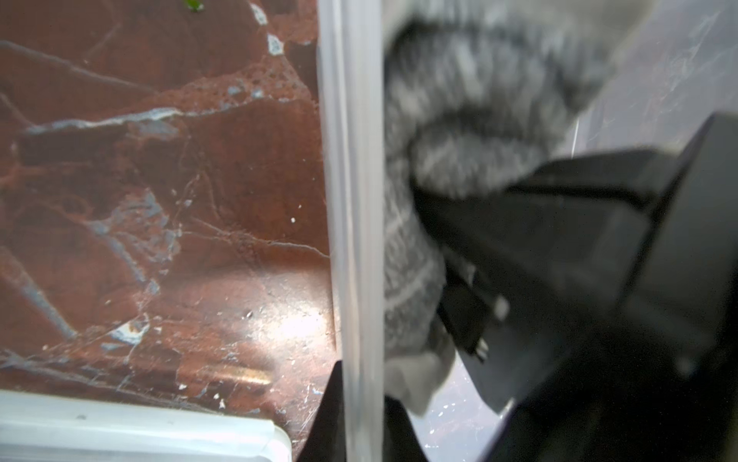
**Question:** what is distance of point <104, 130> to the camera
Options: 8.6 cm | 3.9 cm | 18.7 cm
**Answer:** 8.6 cm

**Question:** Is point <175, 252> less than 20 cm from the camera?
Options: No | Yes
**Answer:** Yes

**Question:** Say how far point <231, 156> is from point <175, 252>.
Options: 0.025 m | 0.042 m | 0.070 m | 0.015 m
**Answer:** 0.042 m

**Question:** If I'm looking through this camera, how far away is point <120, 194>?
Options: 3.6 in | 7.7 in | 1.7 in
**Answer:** 3.6 in

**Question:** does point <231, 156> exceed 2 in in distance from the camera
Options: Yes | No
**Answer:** Yes

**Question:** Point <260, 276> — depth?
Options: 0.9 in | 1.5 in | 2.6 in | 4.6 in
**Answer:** 4.6 in

